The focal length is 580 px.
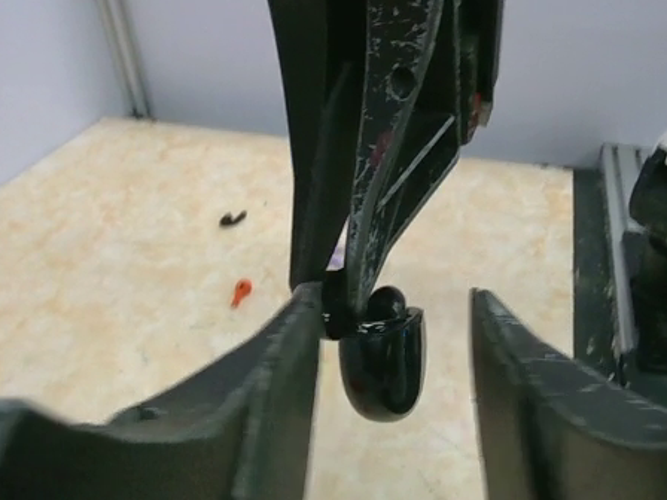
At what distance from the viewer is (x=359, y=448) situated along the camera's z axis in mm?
435

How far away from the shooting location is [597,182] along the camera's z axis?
0.720m

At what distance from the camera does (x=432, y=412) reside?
1.493 ft

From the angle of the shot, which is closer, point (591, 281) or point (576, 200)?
point (591, 281)

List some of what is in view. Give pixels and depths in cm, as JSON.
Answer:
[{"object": "case", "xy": [386, 369], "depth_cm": 18.5}, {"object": "tiny black earbud", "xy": [234, 219], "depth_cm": 68.4}, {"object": "tiny red earbud", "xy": [241, 295], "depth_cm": 57.5}]

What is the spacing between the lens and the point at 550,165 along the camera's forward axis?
2.648 feet

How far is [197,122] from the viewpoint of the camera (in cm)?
97.5

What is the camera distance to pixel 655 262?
48.9 cm

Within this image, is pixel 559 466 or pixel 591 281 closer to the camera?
pixel 559 466

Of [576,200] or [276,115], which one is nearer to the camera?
[576,200]

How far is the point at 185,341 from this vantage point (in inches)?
21.11

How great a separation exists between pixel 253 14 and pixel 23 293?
47.9 cm

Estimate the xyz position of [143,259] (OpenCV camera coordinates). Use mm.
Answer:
(-198, 10, 633)

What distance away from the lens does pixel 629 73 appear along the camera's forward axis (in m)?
0.699

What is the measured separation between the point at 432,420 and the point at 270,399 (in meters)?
0.381

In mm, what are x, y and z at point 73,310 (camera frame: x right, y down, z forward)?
(-244, 57, 578)

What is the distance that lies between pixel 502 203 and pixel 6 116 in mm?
629

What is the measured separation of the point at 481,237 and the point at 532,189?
0.127 metres
